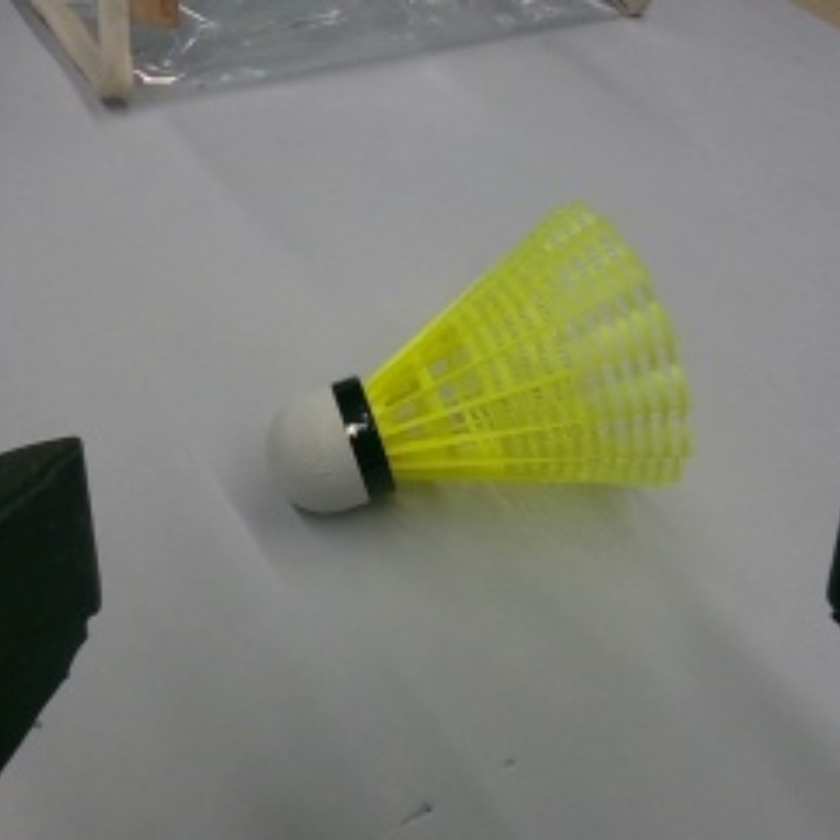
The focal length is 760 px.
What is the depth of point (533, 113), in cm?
28.5
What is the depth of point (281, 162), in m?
0.25
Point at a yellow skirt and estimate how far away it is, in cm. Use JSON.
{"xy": [551, 362], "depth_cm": 14.2}
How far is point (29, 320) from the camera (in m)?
0.19
